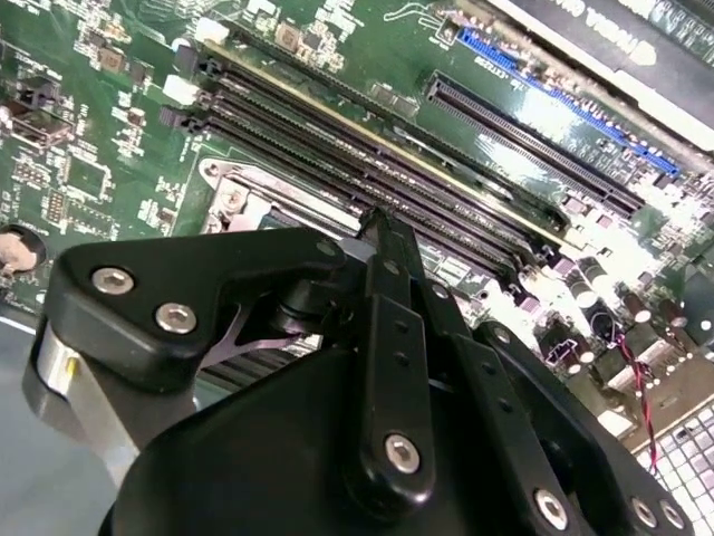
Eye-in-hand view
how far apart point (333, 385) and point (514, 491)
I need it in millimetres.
roughly 34 millimetres

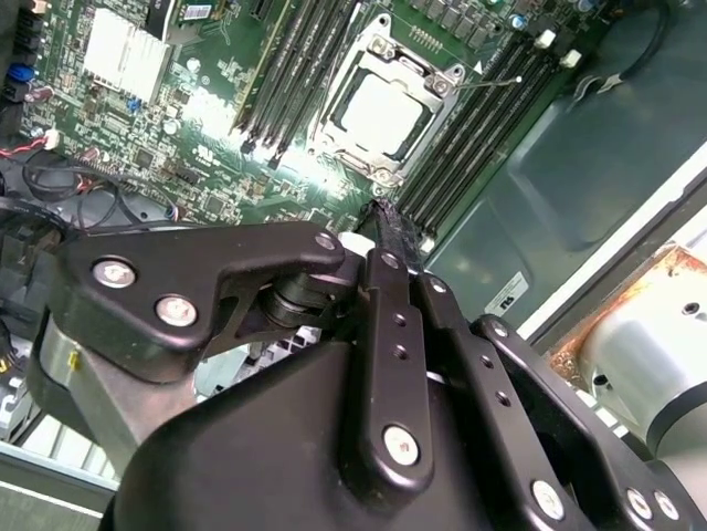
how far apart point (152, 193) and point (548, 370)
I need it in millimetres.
roughly 308 millimetres

